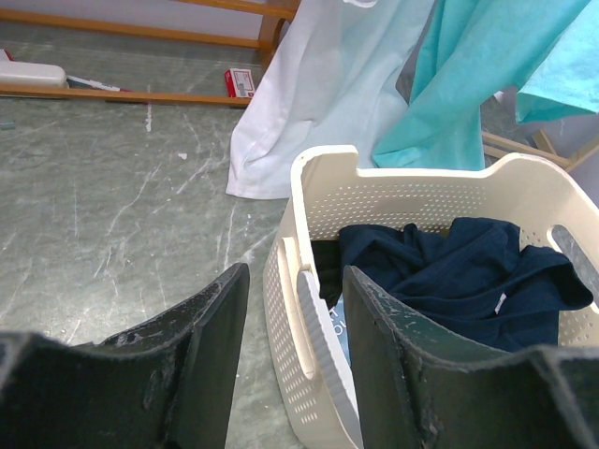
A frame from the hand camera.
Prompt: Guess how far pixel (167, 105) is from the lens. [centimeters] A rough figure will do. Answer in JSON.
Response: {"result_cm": 58}

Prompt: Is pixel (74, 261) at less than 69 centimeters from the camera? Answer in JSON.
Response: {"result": true}

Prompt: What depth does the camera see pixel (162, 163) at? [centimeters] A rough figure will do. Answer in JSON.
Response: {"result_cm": 51}

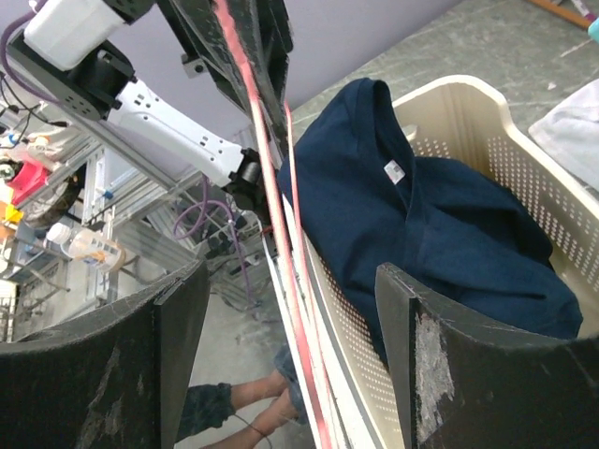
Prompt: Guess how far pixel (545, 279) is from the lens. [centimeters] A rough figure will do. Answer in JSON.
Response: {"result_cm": 32}

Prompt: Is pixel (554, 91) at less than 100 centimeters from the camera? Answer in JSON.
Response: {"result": true}

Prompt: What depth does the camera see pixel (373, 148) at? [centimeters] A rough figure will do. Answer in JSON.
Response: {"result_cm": 42}

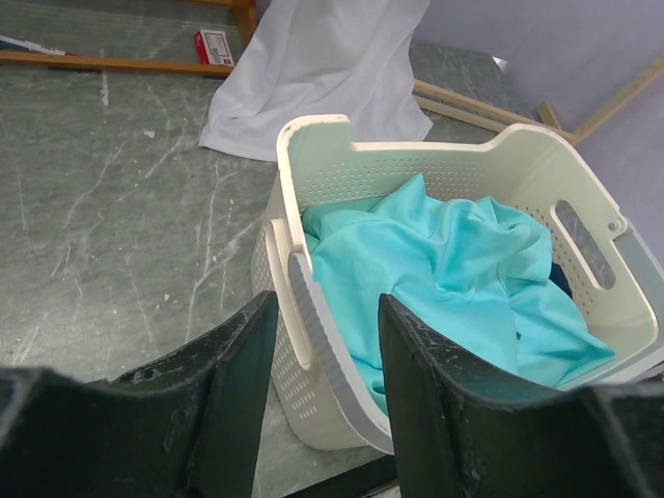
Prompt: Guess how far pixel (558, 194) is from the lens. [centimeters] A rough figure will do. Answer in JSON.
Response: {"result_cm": 48}

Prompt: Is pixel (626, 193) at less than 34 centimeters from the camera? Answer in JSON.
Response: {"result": false}

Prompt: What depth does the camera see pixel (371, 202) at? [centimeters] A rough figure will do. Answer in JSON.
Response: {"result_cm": 45}

